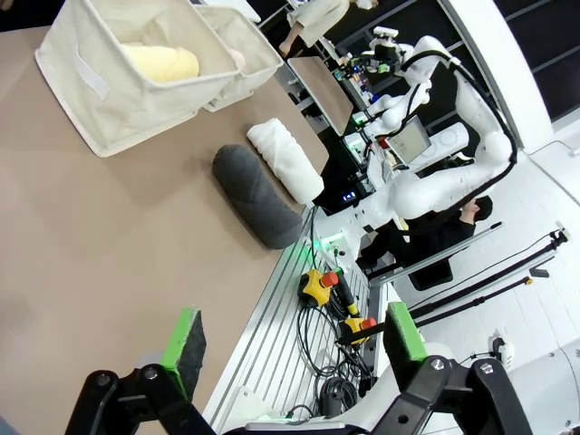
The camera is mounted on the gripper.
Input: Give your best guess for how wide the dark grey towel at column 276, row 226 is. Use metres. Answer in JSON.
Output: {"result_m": 0.073}
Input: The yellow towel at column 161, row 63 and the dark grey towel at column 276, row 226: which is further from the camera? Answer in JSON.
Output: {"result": "dark grey towel"}
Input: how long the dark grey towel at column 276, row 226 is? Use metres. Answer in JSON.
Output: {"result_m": 0.209}
